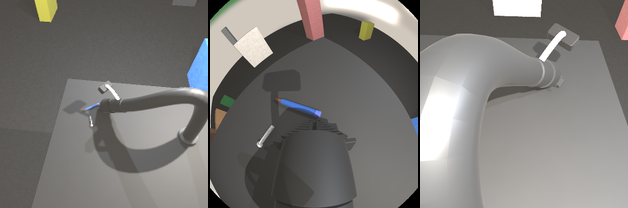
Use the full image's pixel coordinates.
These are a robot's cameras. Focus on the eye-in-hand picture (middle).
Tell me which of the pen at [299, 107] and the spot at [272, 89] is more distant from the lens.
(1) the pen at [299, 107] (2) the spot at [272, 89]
2
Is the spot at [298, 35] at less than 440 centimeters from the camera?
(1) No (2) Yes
2
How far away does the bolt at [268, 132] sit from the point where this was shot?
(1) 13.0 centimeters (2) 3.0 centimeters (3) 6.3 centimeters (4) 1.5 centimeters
1
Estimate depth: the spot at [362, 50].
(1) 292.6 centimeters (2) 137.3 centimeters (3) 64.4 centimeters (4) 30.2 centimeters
2
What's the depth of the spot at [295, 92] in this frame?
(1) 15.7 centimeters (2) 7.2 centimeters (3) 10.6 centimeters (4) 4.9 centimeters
1
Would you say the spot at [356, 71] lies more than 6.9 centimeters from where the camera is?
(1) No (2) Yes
2
